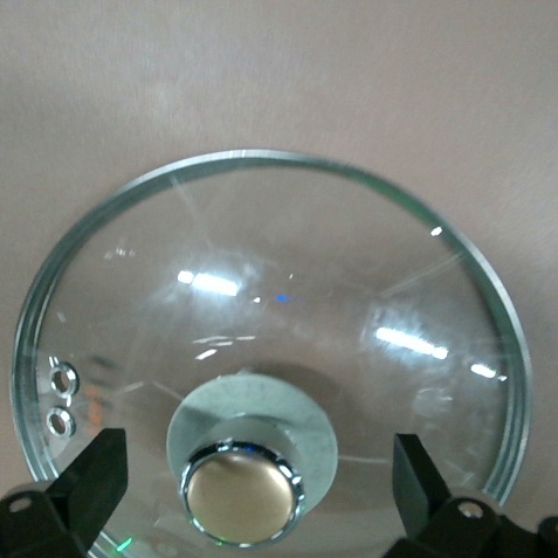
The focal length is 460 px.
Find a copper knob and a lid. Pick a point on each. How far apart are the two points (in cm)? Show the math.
Copper knob: pixel (243, 494), depth ≈ 16.0 cm
Lid: pixel (263, 268), depth ≈ 20.4 cm
Gap in the image plane ≈ 8.2 cm
Depth gap = 20.4 - 16.0 = 4.4 cm
Total distance = √(gap in the image plane² + depth gap²) = √(8.2² + 4.4²) = 9.3 cm
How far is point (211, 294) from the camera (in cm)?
20.7
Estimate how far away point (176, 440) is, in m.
0.187
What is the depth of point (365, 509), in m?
0.228
